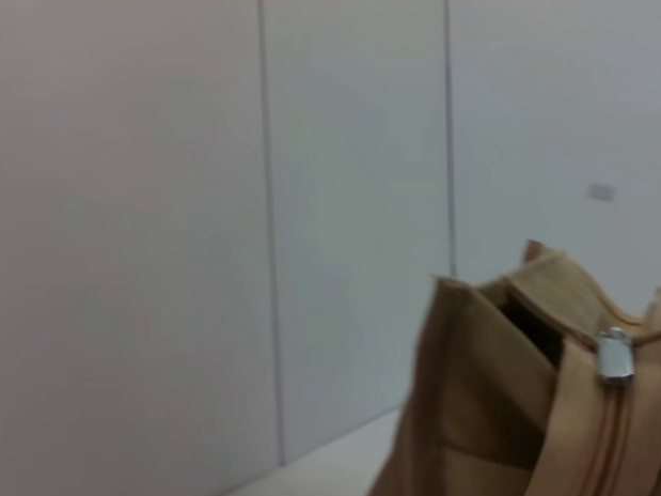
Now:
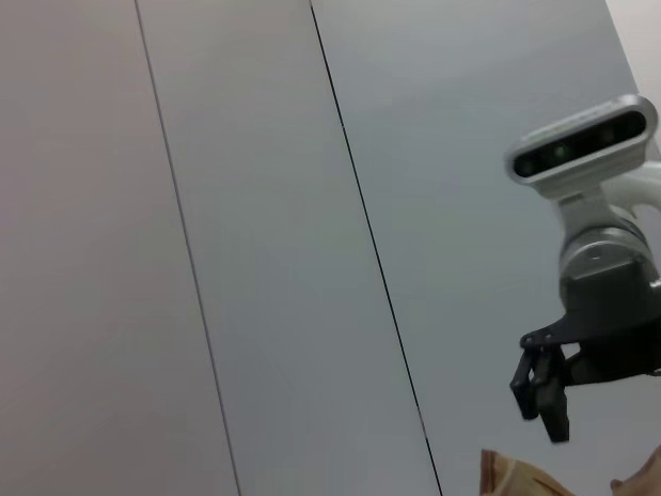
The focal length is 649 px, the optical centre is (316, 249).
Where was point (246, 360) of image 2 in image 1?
[301, 137]
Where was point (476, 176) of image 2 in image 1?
[582, 5]
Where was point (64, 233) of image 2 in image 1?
out of view
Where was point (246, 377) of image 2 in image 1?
[298, 153]
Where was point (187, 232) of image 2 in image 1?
out of view
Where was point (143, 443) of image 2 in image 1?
[193, 181]
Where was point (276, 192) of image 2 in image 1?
out of view
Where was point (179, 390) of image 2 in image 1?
[233, 144]
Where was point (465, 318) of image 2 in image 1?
[525, 156]
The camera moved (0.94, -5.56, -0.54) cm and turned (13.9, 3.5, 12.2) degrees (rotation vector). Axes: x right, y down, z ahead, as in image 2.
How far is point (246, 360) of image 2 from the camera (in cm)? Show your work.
Match in image 1: (301, 137)
Lens distortion: small
Without the rotation = (301, 137) rotated by (-13.9, -3.5, -12.2) degrees = (255, 304)
Parallax in y = 304 − 360 = -56 px
Pixels from centre = 304 − 249 = 55 px
Depth = (focal length × move down − pixels from centre × move ahead) ÷ parallax = (649 × (-5.56) − 55 × (-0.54)) ÷ (-56) = (-3608.44 − (-29.7)) ÷ (-56) = -3578.74 ÷ (-56) = 63.9 cm
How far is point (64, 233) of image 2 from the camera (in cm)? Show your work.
Match in image 1: out of view, so can't triangulate
Depth ≈ 50.9 cm
